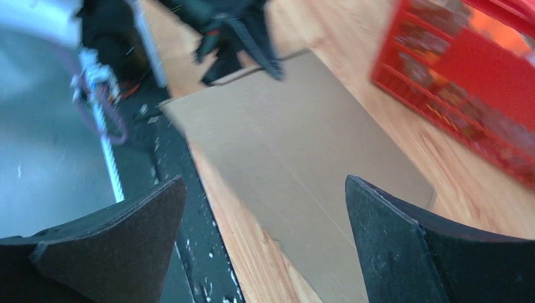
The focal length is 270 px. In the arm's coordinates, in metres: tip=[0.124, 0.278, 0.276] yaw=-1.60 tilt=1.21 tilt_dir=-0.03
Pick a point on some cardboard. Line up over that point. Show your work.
Cardboard: pixel (286, 135)
Spot straight below the gripper: (260, 205)
Offset right in the image ≈ 0.025 m
Offset up in the image ≈ 0.070 m
Image right, in the arm's axes = (cos(yaw), sin(yaw)) = (cos(-1.60), sin(-1.60)) = (-0.029, -1.000)
Image up, in the arm's axes = (-sin(yaw), cos(yaw)) = (1.000, -0.029)
Move = offset right × image right + offset up × image up = 0.025 × (-0.029, -1.000) + 0.070 × (1.000, -0.029) = (0.069, -0.027) m
Target = tip + move = (0.124, 0.278) + (0.069, -0.027) = (0.193, 0.251) m
Length of the move = √(0.069² + (-0.027)²) = 0.074 m
Lined up before moving (within 0.02 m)? 0.074 ≥ 0.02, so no
